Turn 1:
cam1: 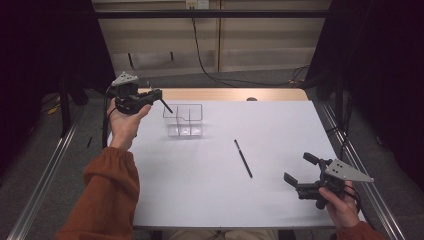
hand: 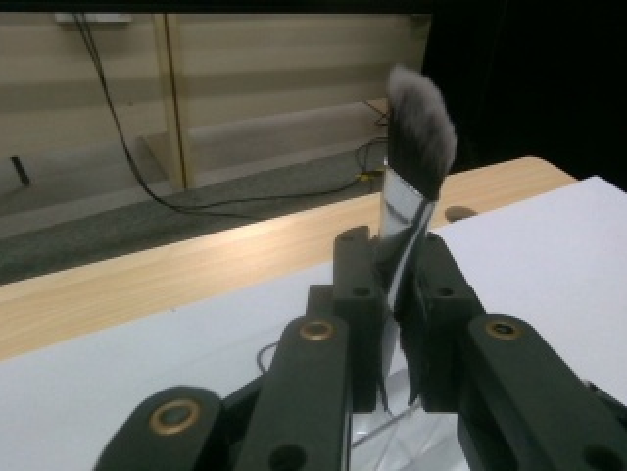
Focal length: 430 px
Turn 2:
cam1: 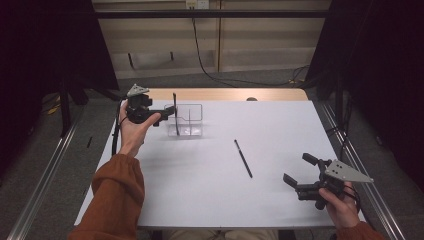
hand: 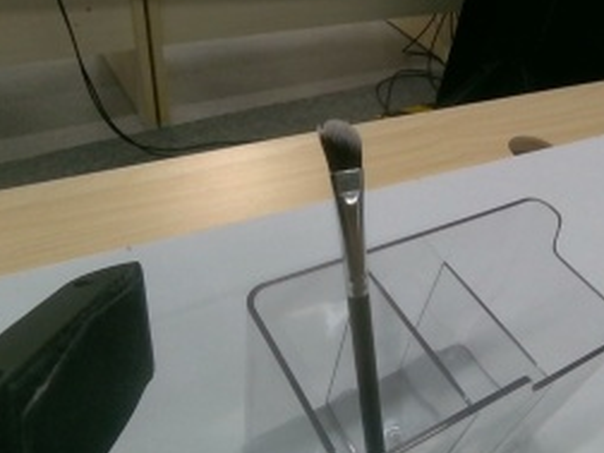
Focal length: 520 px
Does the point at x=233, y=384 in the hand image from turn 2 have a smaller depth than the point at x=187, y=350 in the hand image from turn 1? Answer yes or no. Yes
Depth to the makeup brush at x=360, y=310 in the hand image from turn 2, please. Roughly 6.4 inches
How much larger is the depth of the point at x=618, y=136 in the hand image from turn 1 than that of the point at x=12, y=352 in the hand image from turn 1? Roughly 26.7 inches
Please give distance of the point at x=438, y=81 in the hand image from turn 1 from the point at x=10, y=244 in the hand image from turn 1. Roughly 55.5 inches
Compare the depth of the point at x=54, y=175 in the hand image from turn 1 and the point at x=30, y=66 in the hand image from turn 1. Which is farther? The point at x=54, y=175 in the hand image from turn 1
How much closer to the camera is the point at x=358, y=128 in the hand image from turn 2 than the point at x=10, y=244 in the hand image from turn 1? 34.8 inches
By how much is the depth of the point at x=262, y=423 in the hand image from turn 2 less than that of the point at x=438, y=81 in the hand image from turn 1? 46.4 inches
